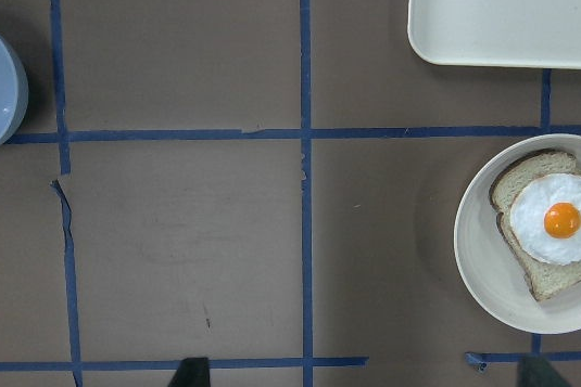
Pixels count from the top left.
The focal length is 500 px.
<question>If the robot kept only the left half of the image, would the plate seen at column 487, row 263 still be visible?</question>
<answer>no</answer>
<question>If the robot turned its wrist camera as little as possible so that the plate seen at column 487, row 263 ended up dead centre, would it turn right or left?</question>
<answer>right</answer>
